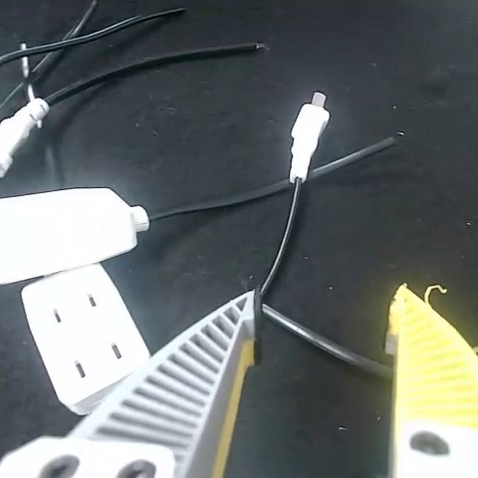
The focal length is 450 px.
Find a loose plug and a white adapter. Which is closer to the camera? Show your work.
Loose plug: pixel (310, 123), depth ≈ 22.9 cm
White adapter: pixel (59, 234), depth ≈ 15.6 cm
Depths: 15.6 < 22.9
Closer: white adapter
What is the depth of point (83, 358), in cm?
15.0
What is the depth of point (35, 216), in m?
0.156
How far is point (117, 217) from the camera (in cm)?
16.6
